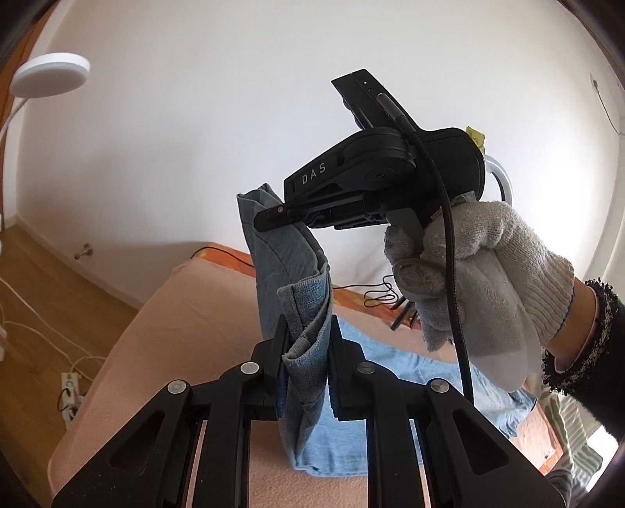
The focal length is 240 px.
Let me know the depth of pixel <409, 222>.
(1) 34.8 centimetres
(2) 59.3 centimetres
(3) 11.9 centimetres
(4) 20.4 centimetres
3
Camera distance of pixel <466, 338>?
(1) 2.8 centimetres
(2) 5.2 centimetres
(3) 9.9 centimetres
3
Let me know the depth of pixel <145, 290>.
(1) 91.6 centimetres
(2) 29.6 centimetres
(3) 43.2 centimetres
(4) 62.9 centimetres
4
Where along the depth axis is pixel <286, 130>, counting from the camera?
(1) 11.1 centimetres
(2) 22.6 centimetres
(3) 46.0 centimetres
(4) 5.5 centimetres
3
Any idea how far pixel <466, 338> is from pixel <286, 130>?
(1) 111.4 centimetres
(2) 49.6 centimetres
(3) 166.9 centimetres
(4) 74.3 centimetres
2
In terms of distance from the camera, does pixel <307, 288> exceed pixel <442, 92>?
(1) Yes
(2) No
2
